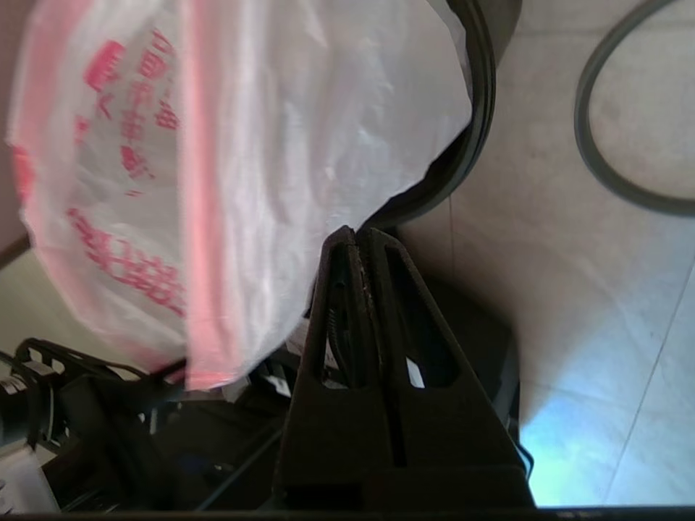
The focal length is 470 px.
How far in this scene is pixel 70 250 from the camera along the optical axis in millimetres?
282

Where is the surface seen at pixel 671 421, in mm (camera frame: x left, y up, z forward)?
(-521, -260, 765)

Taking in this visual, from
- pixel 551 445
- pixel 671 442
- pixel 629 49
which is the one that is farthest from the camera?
pixel 551 445

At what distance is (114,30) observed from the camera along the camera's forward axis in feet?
0.960

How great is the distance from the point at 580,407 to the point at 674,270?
0.341 meters

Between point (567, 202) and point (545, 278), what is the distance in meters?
0.138

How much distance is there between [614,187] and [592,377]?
36.3cm

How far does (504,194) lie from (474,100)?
0.356m

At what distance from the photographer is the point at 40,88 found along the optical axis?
11.45 inches

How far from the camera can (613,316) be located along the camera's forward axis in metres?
0.690

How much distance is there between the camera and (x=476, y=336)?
28.43 inches

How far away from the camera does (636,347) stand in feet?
2.312

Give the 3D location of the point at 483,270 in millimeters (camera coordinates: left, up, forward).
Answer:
(-214, -15, 745)

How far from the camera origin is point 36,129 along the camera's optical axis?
289 mm

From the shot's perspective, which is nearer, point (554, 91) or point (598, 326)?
point (554, 91)

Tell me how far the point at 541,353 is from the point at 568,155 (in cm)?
36.8

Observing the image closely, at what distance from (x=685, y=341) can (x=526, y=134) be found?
1.229ft

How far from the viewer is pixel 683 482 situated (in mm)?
839

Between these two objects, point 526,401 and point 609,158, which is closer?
point 609,158

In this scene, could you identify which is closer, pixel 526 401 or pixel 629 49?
pixel 629 49

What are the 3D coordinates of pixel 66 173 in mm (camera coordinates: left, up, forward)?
(179, 56, 289)

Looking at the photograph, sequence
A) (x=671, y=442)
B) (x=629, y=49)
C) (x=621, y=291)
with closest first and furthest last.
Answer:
(x=629, y=49) < (x=621, y=291) < (x=671, y=442)

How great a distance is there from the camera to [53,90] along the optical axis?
0.958 feet
